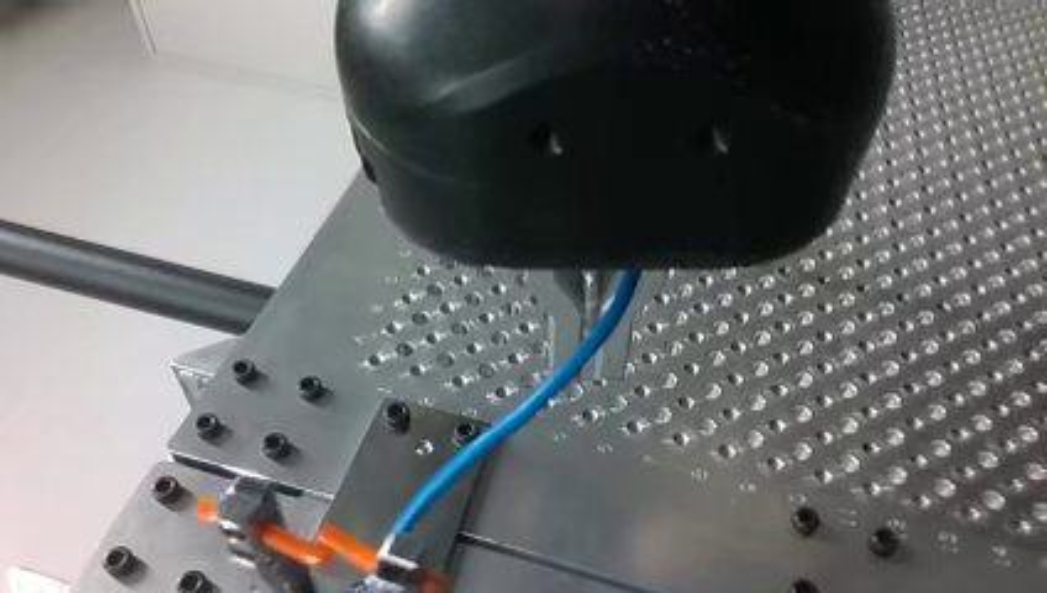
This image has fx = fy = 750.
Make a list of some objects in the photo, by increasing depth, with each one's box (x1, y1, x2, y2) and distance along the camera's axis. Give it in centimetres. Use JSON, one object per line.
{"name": "black bolt", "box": [104, 546, 138, 578], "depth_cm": 27.1}
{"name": "black bolt", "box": [151, 474, 183, 507], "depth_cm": 29.0}
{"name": "black bolt", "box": [869, 526, 901, 558], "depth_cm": 29.7}
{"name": "black bolt", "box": [790, 507, 820, 536], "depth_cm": 30.1}
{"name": "black bolt", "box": [262, 432, 291, 460], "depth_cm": 30.8}
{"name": "black bolt", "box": [195, 413, 222, 440], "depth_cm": 31.0}
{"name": "black bolt", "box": [452, 423, 479, 447], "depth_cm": 31.1}
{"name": "black bolt", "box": [383, 403, 410, 432], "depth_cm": 31.6}
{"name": "black bolt", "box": [299, 376, 326, 403], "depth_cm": 32.3}
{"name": "black bolt", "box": [232, 358, 259, 385], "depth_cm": 32.6}
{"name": "black metal pole", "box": [0, 220, 274, 334], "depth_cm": 40.9}

